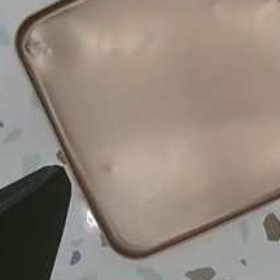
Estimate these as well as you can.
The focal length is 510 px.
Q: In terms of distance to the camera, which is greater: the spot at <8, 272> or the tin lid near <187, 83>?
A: The tin lid near <187, 83>, I'd say.
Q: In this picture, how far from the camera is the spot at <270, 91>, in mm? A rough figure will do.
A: Roughly 340 millimetres.
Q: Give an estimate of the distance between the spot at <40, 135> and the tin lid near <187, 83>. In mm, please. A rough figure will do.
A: Roughly 110 millimetres in a straight line.
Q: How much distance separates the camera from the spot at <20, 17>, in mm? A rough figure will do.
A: Roughly 368 millimetres from the viewpoint.
